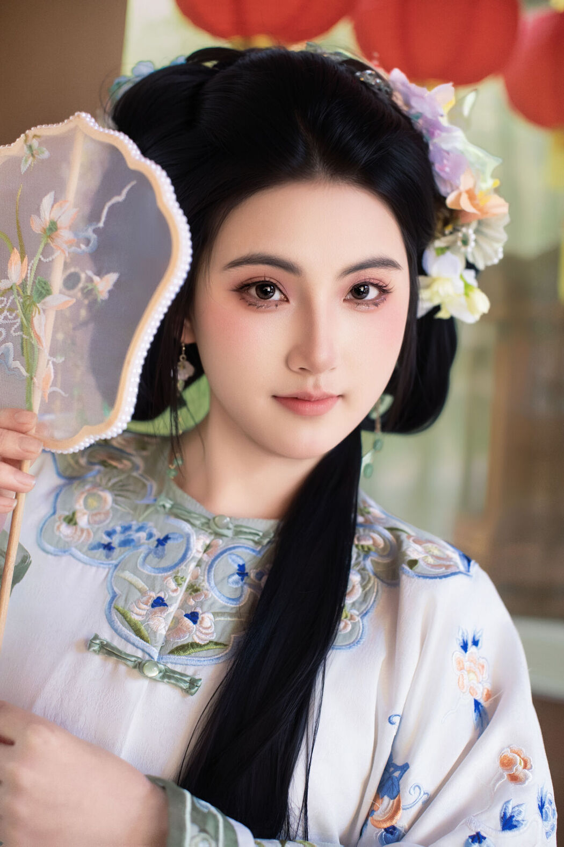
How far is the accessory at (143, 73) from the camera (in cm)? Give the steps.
Edges: (109, 103), (185, 56)
Physical span ≈ 6.6 cm
Span in pixels = √((185 - 109)² + (103 - 56)²) = 89 px
Focal length ≈ 1150 px
Depth = focal length · physical span / span in pixels = 1150 · 6.6 / 89 = 85.3 cm
